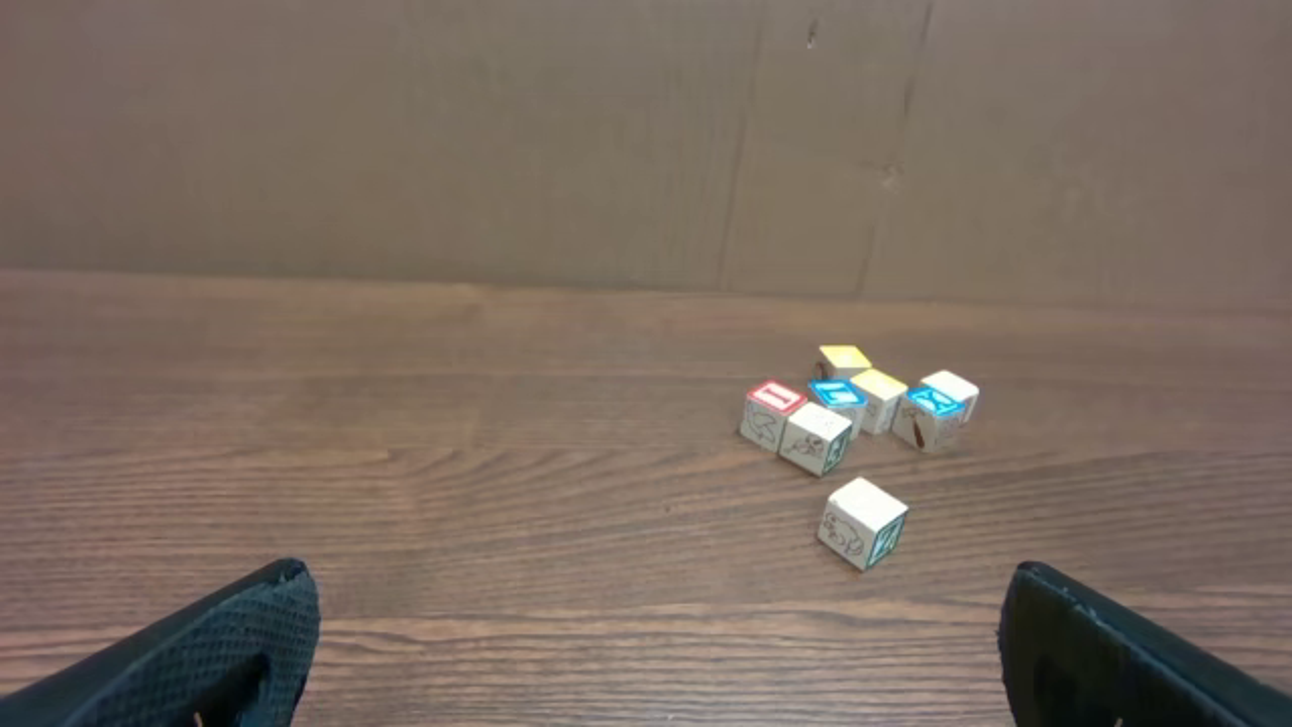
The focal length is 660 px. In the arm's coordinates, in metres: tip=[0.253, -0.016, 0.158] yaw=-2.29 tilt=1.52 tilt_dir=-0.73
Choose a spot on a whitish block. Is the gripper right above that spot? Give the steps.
Whitish block: pixel (863, 522)
Spot straight below the gripper: below the picture
Offset right in the picture ≈ 0.123 m
Offset up in the picture ≈ 0.181 m
Picture right, in the arm's axes = (cos(yaw), sin(yaw)) = (cos(-2.29), sin(-2.29)) = (-0.659, -0.752)
Picture up, in the arm's axes = (-sin(yaw), cos(yaw)) = (0.752, -0.659)
Move = offset right × picture right + offset up × picture up = 0.123 × (-0.659, -0.752) + 0.181 × (0.752, -0.659) = (0.055, -0.212) m
New position = tip + move = (0.253, -0.016) + (0.055, -0.212) = (0.308, -0.228) m
Distance to move = √(0.055² + (-0.212)²) = 0.219 m
Lined up (within 0.02 m)? 0.219 ≥ 0.02, so no
